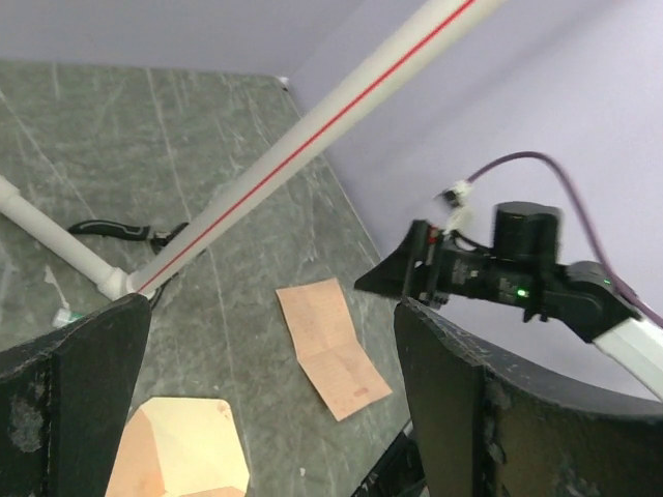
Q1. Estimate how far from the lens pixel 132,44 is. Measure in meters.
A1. Somewhere near 0.627 meters.

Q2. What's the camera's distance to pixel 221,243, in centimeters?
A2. It's roughly 64.0 centimeters from the lens.

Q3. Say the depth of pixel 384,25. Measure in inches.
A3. About 34.0 inches from the camera.

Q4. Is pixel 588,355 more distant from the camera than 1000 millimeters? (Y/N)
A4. N

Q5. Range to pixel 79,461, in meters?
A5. Roughly 0.095 meters from the viewpoint.

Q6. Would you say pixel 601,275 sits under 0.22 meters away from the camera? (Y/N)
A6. N

